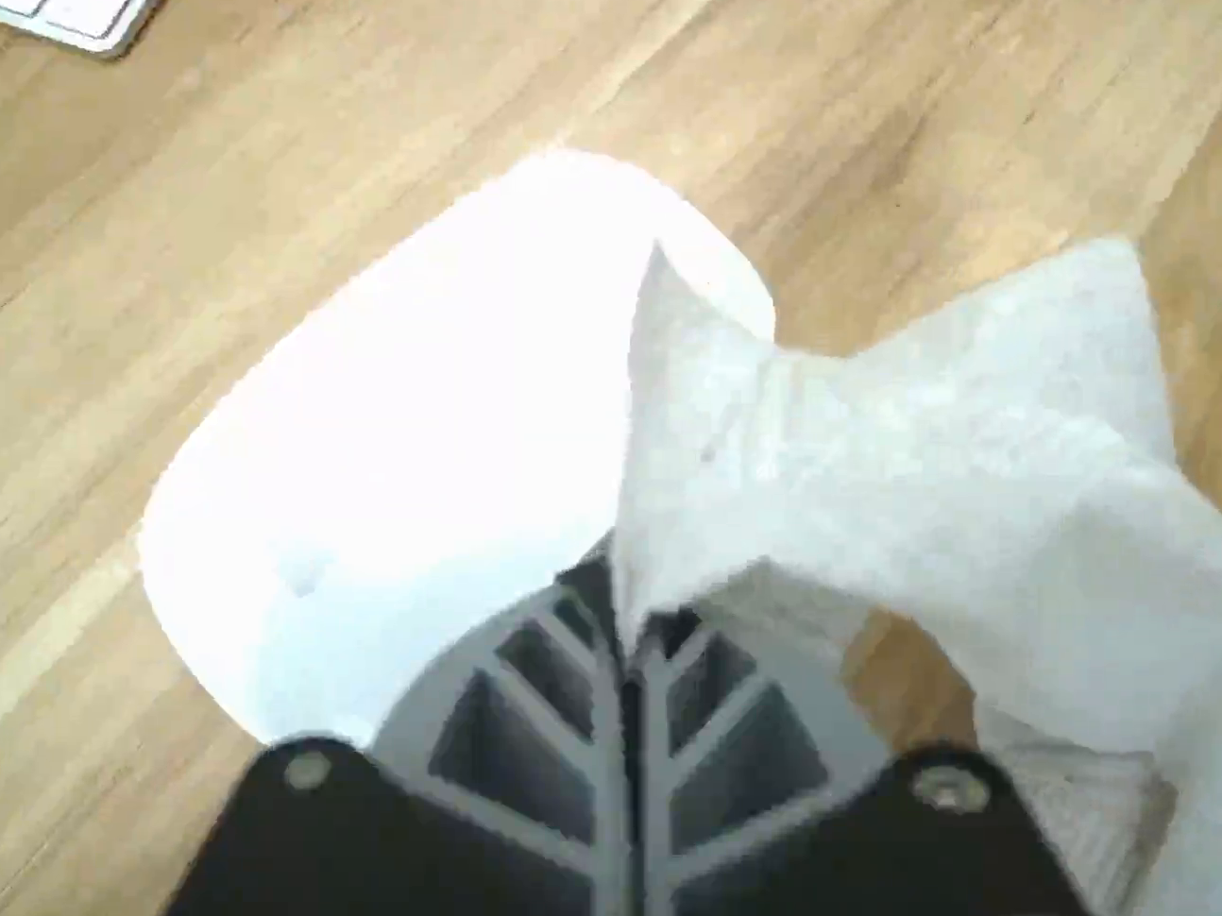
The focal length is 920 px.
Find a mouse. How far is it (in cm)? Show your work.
Position in the image: (422, 442)
Opposite edges: (178, 654), (708, 220)
Span in the image = sqrt((708 - 178)^2 + (654 - 220)^2) = 685 px
True span ≈ 11.3 cm
Depth = focal length * true span / span in the image = 920 * 11.3 / 685 = 15.2 cm
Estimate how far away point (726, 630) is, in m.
0.10
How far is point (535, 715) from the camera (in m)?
0.09
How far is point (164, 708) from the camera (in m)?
0.14
